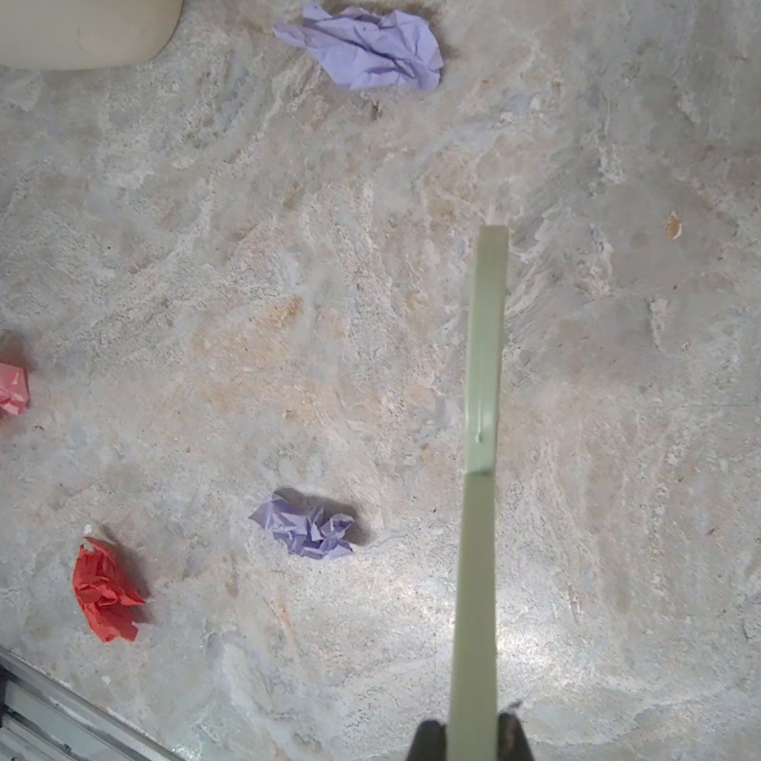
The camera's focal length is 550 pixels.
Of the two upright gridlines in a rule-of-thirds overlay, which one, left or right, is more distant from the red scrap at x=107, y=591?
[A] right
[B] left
A

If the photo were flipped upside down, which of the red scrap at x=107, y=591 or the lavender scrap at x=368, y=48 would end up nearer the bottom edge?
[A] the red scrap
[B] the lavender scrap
B

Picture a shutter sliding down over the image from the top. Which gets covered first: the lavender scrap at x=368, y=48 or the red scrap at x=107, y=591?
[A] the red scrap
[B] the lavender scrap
B

